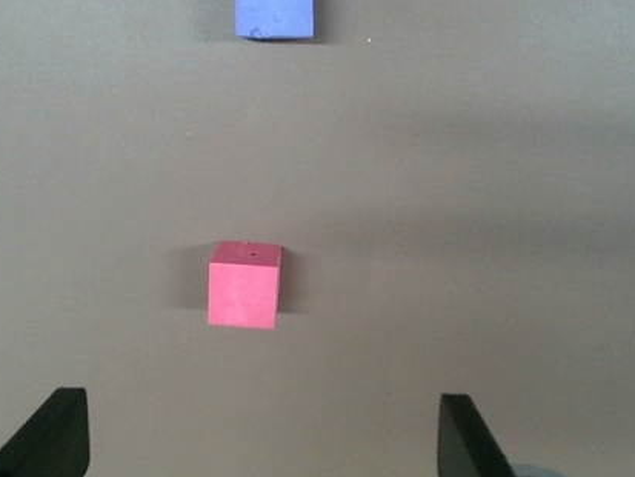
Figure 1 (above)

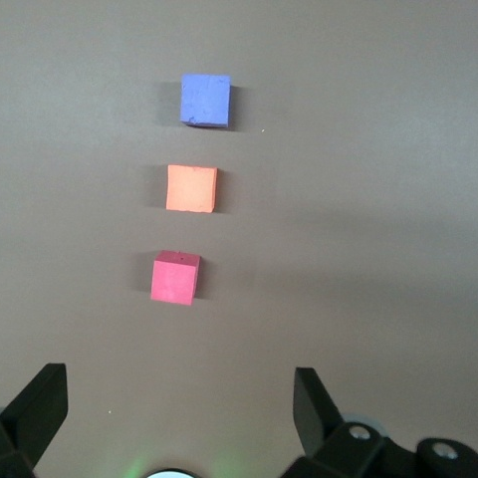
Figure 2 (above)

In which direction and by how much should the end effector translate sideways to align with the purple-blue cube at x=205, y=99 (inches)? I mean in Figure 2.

Maybe 0.4 inches right.

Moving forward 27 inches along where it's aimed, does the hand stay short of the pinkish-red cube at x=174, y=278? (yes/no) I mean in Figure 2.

no

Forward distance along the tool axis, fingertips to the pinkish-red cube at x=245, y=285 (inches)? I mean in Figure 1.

Roughly 14.0 inches ahead of the tips.

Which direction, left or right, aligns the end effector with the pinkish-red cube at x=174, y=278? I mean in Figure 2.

left

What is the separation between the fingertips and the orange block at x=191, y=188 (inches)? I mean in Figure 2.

That's about 14.8 inches.

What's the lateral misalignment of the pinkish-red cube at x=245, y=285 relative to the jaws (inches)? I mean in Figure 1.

I'd say 1.6 inches left.

